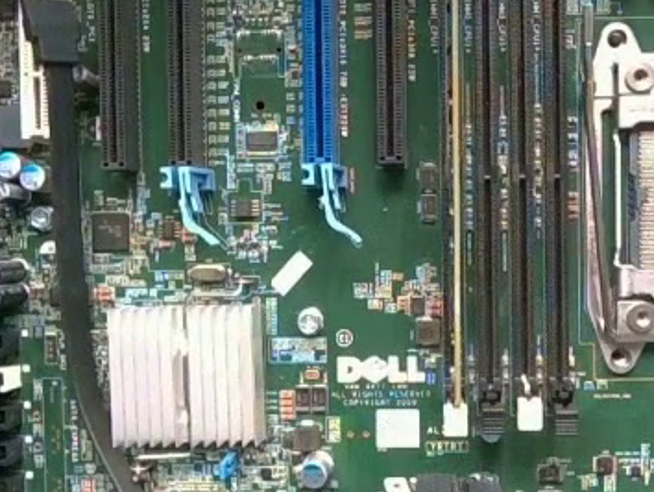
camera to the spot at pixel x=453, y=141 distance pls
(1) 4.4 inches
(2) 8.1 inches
(2)
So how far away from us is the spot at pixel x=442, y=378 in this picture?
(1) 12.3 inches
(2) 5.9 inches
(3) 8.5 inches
(3)
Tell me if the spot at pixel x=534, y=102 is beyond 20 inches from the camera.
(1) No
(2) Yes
(1)
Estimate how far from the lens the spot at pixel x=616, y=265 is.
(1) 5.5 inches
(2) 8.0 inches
(2)
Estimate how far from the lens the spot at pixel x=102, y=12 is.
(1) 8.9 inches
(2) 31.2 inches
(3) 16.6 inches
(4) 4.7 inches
(1)
